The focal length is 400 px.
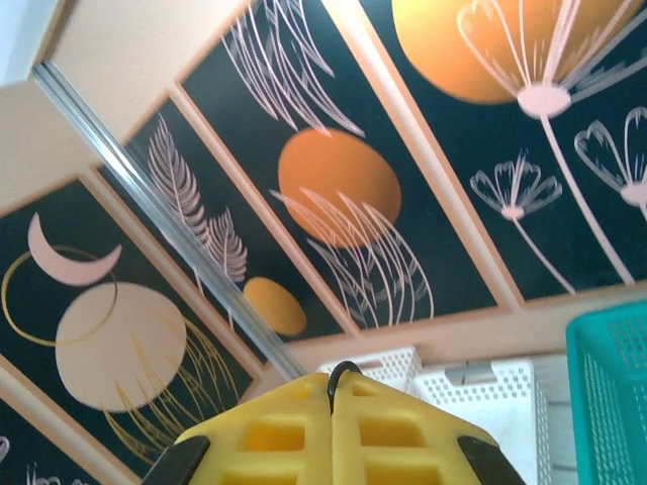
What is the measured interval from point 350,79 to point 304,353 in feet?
2.273

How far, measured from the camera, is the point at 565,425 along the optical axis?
0.564 meters

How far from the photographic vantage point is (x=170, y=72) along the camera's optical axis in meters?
0.700

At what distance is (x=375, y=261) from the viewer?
74.5cm

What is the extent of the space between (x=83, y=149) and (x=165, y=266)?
0.301 meters

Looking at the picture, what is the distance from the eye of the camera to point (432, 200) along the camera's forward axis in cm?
62.3

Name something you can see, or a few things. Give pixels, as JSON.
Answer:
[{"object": "thin black cable", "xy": [334, 379]}]

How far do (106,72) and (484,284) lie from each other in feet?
2.638

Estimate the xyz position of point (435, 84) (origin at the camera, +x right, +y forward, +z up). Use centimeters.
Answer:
(14.8, 52.4, 21.4)

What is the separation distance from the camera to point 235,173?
2.535 feet

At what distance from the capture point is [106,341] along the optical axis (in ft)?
2.555

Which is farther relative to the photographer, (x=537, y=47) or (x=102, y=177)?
(x=102, y=177)

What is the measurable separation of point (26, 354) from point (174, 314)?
0.278 metres

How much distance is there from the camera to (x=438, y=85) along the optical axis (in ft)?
1.714

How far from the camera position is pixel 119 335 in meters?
0.798

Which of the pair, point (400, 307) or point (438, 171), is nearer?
point (438, 171)

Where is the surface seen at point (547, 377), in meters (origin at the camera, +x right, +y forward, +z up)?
(0.366, 0.645, -0.213)

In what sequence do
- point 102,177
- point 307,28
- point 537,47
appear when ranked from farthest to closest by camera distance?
point 102,177 → point 307,28 → point 537,47
